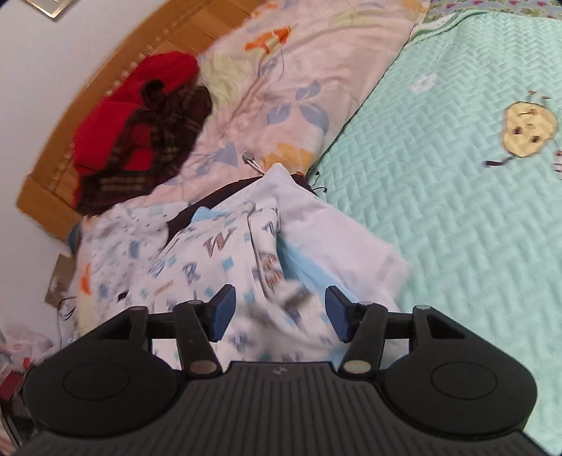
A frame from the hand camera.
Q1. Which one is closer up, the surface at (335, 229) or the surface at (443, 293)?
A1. The surface at (443, 293).

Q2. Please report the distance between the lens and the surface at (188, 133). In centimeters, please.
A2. 46.3 centimetres.

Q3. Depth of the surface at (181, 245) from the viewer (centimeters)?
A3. 28.1 centimetres.

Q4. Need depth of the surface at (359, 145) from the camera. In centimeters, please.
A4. 35.2 centimetres.

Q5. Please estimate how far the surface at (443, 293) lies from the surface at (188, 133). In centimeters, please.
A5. 48.4 centimetres.

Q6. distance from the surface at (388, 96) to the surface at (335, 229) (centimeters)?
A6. 26.4 centimetres.

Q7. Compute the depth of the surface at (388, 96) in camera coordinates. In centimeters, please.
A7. 35.9 centimetres.

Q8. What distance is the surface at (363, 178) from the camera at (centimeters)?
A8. 31.8 centimetres.

